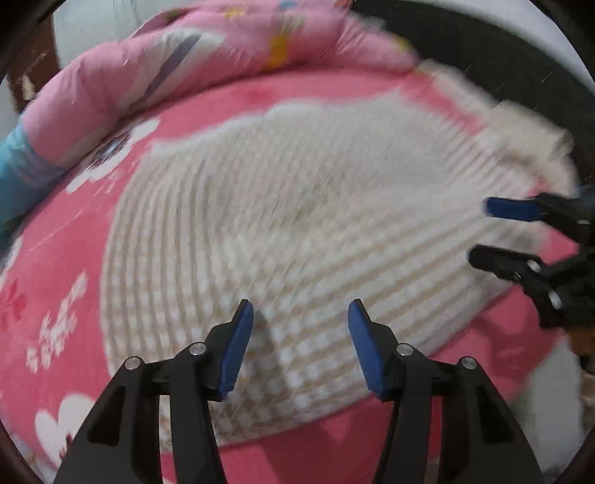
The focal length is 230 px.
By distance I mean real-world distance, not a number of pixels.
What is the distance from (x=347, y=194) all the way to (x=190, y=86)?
1.926ft

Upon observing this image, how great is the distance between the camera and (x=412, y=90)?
483 mm

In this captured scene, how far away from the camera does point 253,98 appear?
419 millimetres

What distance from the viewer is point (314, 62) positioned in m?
0.56

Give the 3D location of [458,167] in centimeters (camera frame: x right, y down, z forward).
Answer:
(20.5, -10.6, 22.6)

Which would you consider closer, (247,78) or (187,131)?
(187,131)

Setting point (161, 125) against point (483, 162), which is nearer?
point (483, 162)

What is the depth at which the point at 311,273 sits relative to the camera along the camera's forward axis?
16.8 cm

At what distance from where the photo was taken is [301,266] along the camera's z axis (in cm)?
17.0

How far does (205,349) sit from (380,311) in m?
0.12

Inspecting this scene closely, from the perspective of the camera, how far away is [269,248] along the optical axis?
0.18 metres

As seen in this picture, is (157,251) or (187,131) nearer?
(157,251)

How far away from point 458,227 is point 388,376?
180 millimetres

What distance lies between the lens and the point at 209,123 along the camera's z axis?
0.36 m

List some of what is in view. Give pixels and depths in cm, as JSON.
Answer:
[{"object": "checked knit garment", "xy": [298, 223], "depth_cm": 18.5}]

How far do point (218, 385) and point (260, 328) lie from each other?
0.303 ft

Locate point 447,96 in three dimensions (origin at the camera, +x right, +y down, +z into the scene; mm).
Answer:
(468, -482, 485)

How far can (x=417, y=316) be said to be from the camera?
153 mm
